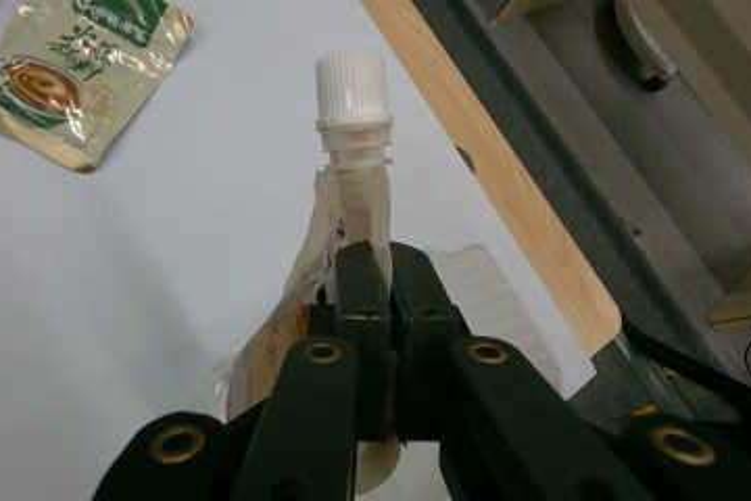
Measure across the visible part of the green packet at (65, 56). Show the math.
Physical size ≈ 12.4 cm
Edge pixels: (6, 25), (144, 99)
Size in pixels = √((144 − 6)² + (99 − 25)²) = 157 px
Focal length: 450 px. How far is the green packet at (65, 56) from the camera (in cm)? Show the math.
Distance from the camera = focal length × physical size ÷ size in pixels = 450 × 12.4 ÷ 157 = 35.5 cm
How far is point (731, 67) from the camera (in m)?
1.06
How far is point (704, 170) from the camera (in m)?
1.55
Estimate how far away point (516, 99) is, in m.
1.41
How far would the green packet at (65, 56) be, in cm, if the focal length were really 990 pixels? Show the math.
Distance from the camera = focal length × physical size ÷ size in pixels = 990 × 12.4 ÷ 157 = 78.2 cm
